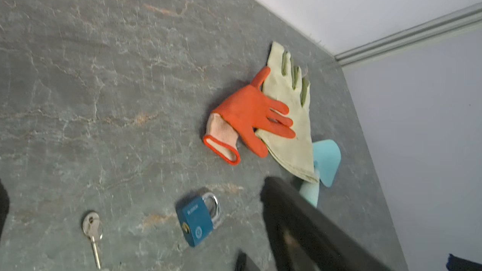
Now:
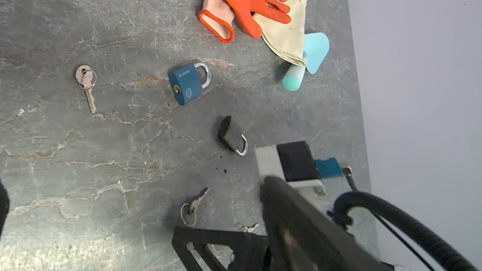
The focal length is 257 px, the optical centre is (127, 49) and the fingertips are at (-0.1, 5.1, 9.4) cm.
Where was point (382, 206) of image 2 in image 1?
out of view
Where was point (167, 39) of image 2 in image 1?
[173, 169]
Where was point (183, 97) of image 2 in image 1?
[192, 238]
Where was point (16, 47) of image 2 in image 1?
[27, 201]
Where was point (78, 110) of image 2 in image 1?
[84, 267]
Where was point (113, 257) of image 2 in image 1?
out of view
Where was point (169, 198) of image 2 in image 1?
out of view
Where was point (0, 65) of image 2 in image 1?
[10, 224]
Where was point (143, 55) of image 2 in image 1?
[149, 191]
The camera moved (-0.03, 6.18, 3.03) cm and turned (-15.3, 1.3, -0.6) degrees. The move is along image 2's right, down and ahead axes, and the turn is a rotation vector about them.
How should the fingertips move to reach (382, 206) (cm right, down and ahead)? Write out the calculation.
In image 1: out of view, so can't triangulate
Estimated depth: about 18.2 cm
Right of the camera: about 18.1 cm
Down from the camera: about 10.5 cm
From the fingertips = (right, down, depth) - fingertips = (18.1, 10.5, 18.2) - (-0.1, 5.1, 9.4) = (18.2, 5.4, 8.8) cm
Between the fingers? no
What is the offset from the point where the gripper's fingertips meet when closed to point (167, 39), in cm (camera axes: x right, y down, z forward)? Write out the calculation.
In image 1: (173, 169)
Lens distortion: small, but non-square pixels can throw off triangulation
Estimated depth: about 31.2 cm
Right of the camera = (x - centre x) * depth / focal length = (167 - 127) * 31.2 / 257 = 4.9 cm
Down from the camera = (y - centre y) * depth / focal length = (39 - 49) * 31.2 / 257 = -1.2 cm
From the fingertips = (right, down, depth) - fingertips = (4.9, -1.2, 31.2) - (-0.1, 5.1, 9.4) = (5.0, -6.3, 21.8) cm
Between the fingers? no
